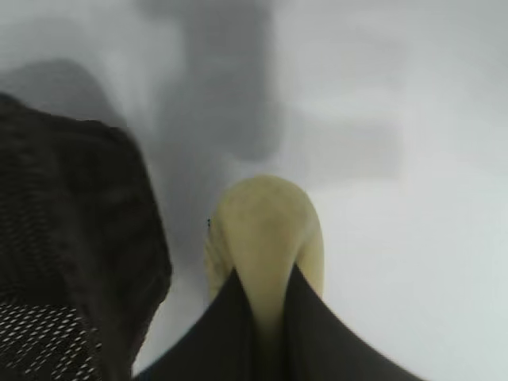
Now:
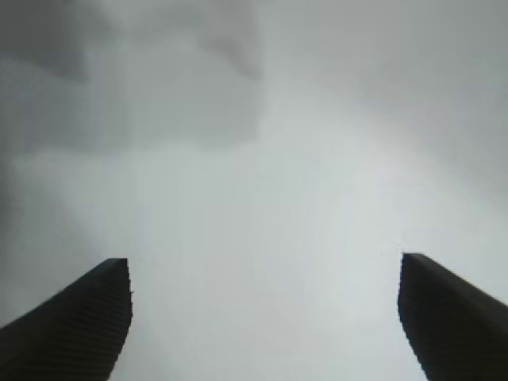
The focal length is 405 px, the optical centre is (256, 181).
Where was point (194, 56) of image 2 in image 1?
[163, 72]
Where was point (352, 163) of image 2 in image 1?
[308, 142]
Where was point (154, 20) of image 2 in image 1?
[128, 49]
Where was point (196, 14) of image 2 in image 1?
[158, 37]
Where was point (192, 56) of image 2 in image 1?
[161, 73]
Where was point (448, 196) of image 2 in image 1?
[406, 159]
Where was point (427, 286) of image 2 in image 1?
on the gripper
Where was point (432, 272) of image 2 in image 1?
on the gripper
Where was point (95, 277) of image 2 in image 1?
on the gripper
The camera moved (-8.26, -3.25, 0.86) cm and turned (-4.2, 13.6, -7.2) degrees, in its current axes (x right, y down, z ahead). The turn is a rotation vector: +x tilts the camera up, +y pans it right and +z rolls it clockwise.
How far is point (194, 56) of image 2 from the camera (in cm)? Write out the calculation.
In image 1: (163, 72)
Lens distortion: small
Corrected for the turn = (163, 72) rotated by (4.2, -13.6, 7.2) degrees = (69, 10)
Shift in x = 69 - 194 = -125 px
Pixels from centre = 69 - 256 = -187 px
Depth = (focal length × move right - pixels from centre × move ahead) / shift = (405 × (-8.26) - (-187) × 0.86) / (-125) = (-3345.3 - (-160.82)) / (-125) = -3184.48 / (-125) = 25.5 cm
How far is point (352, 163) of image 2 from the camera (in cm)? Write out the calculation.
In image 1: (308, 142)
Lens distortion: small
Corrected for the turn = (308, 142) rotated by (4.2, -13.6, 7.2) degrees = (218, 113)
Shift in x = 218 - 352 = -134 px
Pixels from centre = 218 - 256 = -38 px
Depth = (focal length × move right - pixels from centre × move ahead) / shift = (405 × (-8.26) - (-38) × 0.86) / (-134) = (-3345.3 - (-32.68)) / (-134) = -3312.62 / (-134) = 24.7 cm
